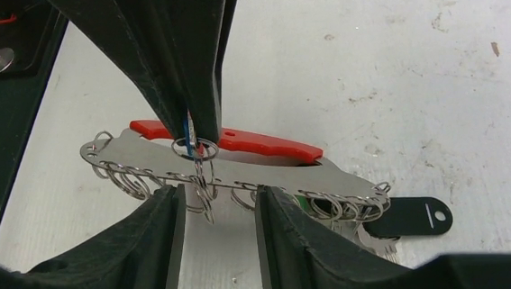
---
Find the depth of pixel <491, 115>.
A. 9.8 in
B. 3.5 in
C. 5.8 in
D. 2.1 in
A
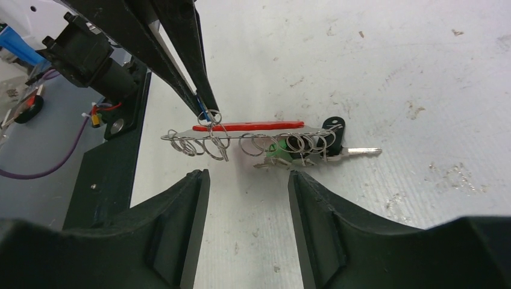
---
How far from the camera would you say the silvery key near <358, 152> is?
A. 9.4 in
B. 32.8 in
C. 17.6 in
A
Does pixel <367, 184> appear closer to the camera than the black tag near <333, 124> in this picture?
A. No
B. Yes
B
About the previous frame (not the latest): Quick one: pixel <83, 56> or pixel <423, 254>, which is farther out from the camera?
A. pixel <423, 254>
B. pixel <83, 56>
B
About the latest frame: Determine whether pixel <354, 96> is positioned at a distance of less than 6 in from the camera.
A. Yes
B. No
B
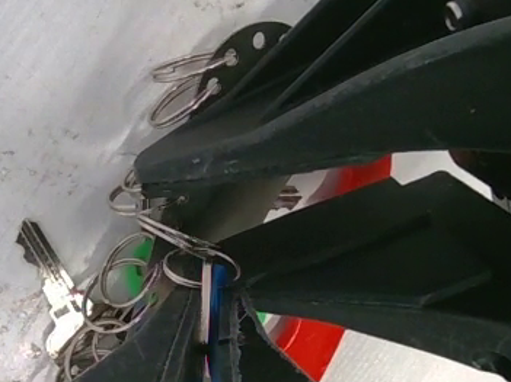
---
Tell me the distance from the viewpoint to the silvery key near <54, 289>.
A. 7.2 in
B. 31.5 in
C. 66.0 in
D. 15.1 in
A
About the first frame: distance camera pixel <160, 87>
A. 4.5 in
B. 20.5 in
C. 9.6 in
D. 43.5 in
A
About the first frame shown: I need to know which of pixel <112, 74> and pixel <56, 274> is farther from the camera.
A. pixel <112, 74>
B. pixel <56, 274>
A
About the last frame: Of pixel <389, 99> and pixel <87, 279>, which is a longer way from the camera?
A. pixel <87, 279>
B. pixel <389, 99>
A
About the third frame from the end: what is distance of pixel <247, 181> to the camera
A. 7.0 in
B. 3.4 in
A
